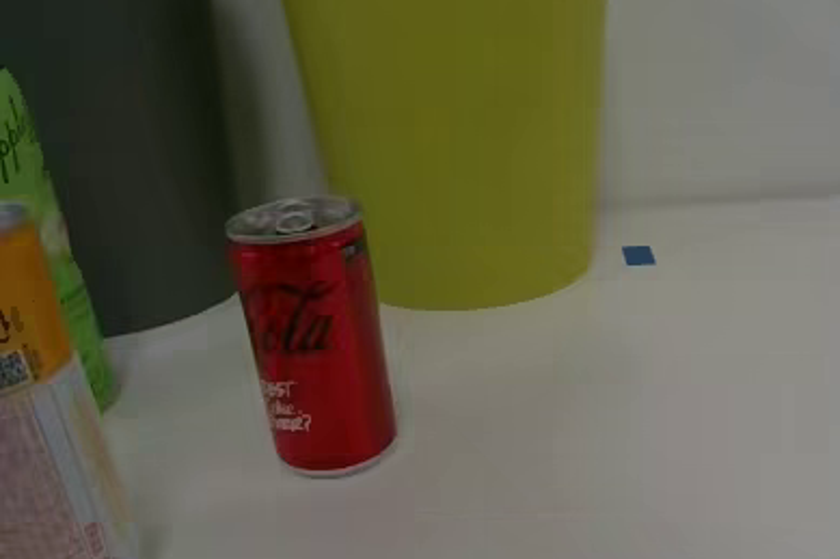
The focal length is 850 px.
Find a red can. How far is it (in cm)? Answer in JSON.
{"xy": [307, 285], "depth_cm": 31.1}
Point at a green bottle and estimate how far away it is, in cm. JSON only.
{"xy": [33, 191], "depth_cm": 36.9}
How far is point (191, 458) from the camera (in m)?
0.377
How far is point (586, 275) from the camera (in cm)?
54.9
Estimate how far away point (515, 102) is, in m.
0.455
